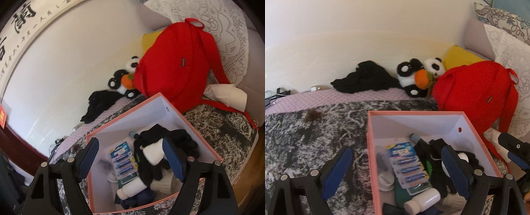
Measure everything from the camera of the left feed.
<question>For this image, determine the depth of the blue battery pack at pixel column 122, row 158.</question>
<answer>I'd say 37.1cm.</answer>
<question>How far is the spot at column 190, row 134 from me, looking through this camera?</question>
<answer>26.1cm.</answer>
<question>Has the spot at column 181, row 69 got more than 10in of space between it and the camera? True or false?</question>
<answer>True.</answer>
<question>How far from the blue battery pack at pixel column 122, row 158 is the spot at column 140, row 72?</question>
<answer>Straight line: 39.3cm.</answer>
